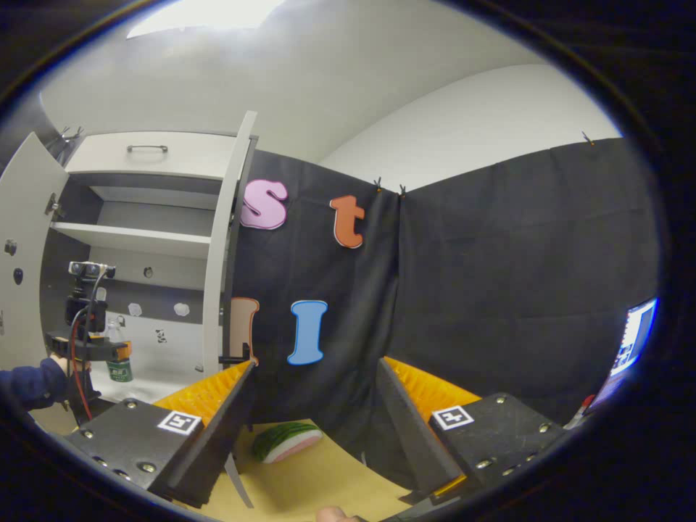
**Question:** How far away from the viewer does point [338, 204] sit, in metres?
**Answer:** 1.030 metres

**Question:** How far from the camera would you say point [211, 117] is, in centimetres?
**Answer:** 142.2 centimetres

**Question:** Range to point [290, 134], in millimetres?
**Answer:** 1918 millimetres

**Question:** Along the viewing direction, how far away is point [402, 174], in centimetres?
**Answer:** 139.7 centimetres

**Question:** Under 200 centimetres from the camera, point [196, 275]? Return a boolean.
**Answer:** true

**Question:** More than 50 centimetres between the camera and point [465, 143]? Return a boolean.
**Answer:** true

